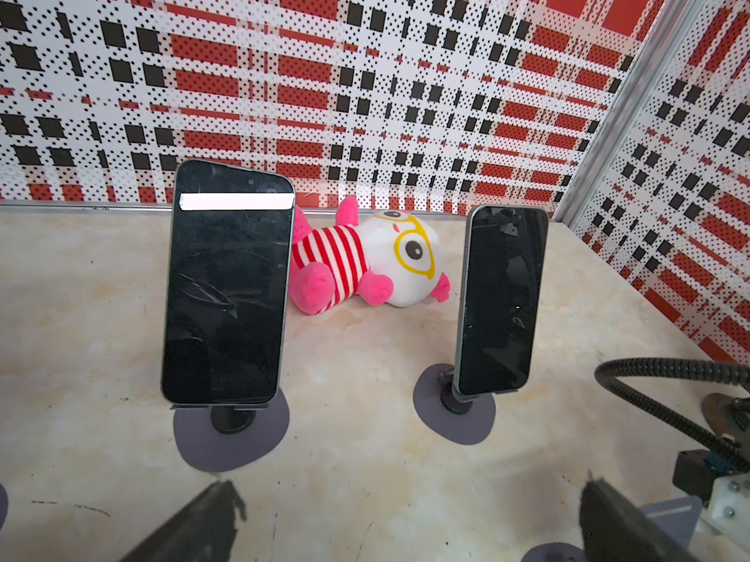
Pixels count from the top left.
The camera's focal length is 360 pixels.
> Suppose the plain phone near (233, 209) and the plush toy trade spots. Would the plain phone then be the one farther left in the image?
no
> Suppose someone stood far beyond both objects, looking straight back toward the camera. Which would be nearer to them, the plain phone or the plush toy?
the plush toy
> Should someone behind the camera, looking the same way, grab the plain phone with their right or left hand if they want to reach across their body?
right
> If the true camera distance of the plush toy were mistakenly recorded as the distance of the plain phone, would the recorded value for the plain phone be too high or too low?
too high
